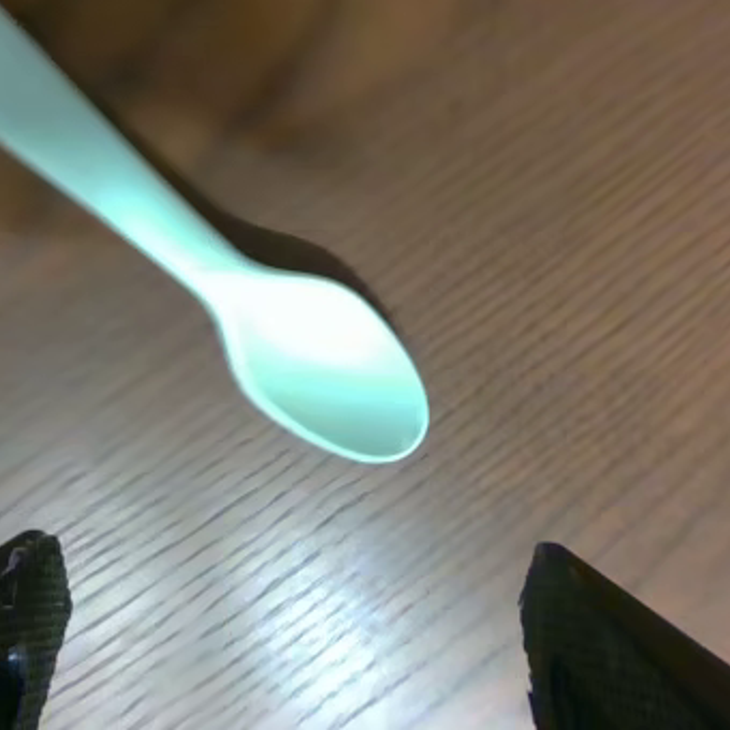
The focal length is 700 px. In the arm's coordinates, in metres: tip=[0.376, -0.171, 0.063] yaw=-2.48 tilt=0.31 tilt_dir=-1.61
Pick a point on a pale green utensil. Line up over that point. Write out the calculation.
Pale green utensil: at (323, 368)
Spot straight below the gripper: (224, 430)
Gap right in the image ≈ 0.022 m
Gap up in the image ≈ 0.014 m
Image right, in the arm's axes = (cos(yaw), sin(yaw)) = (cos(-2.48), sin(-2.48)) = (-0.789, -0.614)
Image up, in the arm's axes = (-sin(yaw), cos(yaw)) = (0.614, -0.789)
Move = gap right × image right + gap up × image up = 0.022 × (-0.789, -0.614) + 0.014 × (0.614, -0.789) = (-0.009, -0.025) m
Goal = tip + move = (0.376, -0.171) + (-0.009, -0.025) = (0.367, -0.196) m
Distance to move = √((-0.009)² + (-0.025)²) = 0.027 m
Lined up already (within 0.02 m)? 0.027 ≥ 0.02, so no
